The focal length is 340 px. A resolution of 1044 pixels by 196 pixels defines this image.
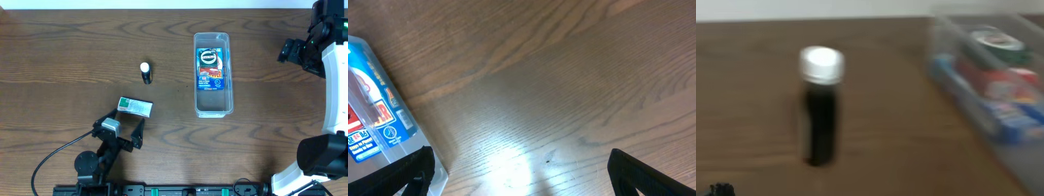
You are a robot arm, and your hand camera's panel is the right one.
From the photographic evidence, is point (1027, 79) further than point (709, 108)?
Yes

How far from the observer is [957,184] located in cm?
33.2

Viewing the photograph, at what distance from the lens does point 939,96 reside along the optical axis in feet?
1.502

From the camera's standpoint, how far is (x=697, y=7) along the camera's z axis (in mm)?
540

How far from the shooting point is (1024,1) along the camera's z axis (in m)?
0.770

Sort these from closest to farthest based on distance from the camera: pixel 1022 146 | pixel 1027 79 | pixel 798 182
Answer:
pixel 798 182, pixel 1022 146, pixel 1027 79

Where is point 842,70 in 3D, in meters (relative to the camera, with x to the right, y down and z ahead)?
(-0.039, -0.040, 0.483)

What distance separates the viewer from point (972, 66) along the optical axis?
14.88 inches

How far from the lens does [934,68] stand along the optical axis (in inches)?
18.37

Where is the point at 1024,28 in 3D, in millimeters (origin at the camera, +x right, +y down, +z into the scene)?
(213, -95, 443)

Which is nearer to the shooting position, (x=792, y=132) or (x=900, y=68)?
(x=792, y=132)

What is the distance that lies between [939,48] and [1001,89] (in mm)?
128

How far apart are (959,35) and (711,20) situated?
408mm

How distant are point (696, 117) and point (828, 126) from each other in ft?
0.533

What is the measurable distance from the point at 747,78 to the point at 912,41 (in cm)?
28.9

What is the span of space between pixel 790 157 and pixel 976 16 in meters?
0.325

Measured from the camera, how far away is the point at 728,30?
21.39 inches

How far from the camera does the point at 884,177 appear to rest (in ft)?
1.084

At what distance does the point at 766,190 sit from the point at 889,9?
0.456 meters

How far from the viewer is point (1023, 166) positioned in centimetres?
34.6

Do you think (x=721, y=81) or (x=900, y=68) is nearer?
(x=721, y=81)

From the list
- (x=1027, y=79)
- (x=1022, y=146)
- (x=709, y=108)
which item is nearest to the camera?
(x=1022, y=146)

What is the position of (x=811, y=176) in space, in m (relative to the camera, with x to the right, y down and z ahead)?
(-0.054, 0.074, 0.323)
